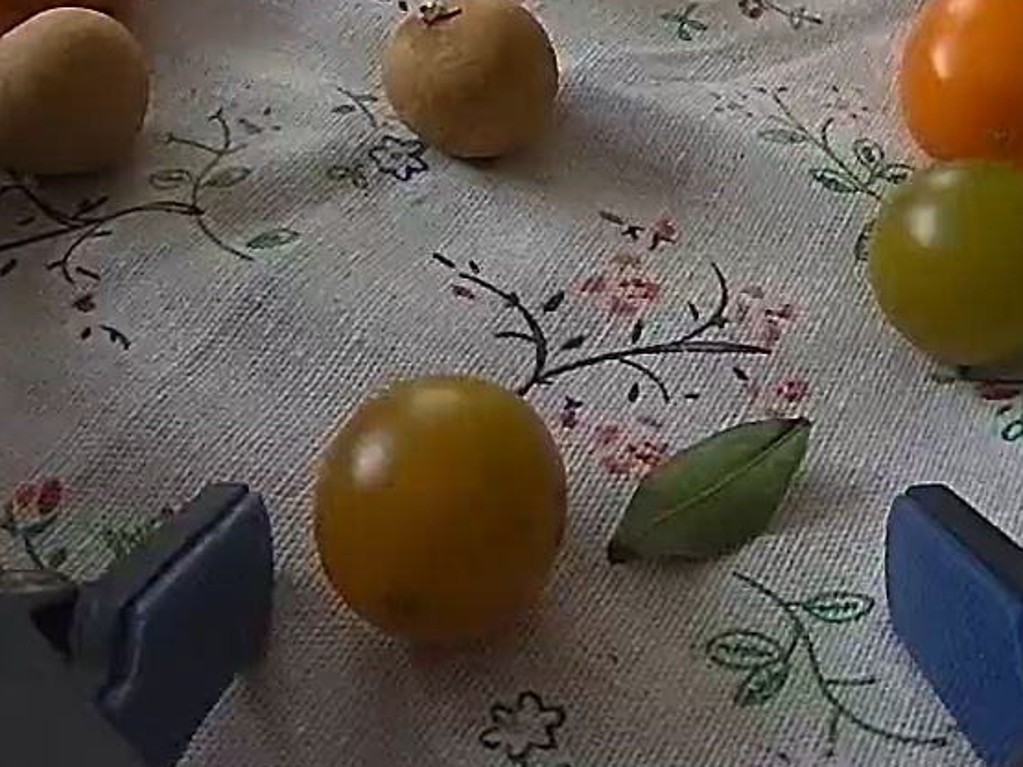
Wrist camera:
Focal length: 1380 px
(1) in the frame, does the yellow-orange tomato located at [437, 507] sit left or right of the fallen green leaf located at [712, 487]?
Solution: left
(2) Robot gripper fingers open to 1.3 inches: is the fallen green leaf located at [712, 487] too wide to fit between them?
Solution: no
(3) Please say whether the yellow-orange tomato located at [437, 507] is narrow enough for gripper fingers that open to 1.8 inches.
Solution: yes
